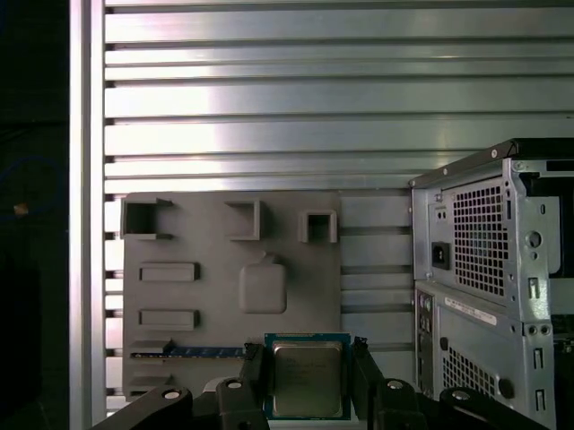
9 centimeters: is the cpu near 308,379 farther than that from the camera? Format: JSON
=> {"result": true}
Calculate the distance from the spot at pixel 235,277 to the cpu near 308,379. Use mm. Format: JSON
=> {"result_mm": 222}
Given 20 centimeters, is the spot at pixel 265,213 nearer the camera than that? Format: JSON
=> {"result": false}
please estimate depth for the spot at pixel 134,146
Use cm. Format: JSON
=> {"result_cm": 37.0}
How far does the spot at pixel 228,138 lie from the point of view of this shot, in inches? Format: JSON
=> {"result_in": 14.5}
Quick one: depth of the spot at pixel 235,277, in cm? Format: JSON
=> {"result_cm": 35.8}
